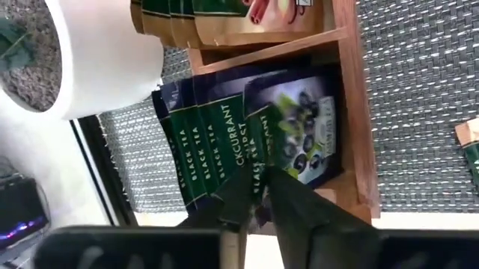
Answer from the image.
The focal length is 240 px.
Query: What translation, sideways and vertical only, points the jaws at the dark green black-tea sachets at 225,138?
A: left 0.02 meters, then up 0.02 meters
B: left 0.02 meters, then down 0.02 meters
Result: A
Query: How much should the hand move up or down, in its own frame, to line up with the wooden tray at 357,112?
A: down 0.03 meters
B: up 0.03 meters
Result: B
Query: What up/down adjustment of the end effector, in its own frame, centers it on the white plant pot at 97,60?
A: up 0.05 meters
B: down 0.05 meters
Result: A
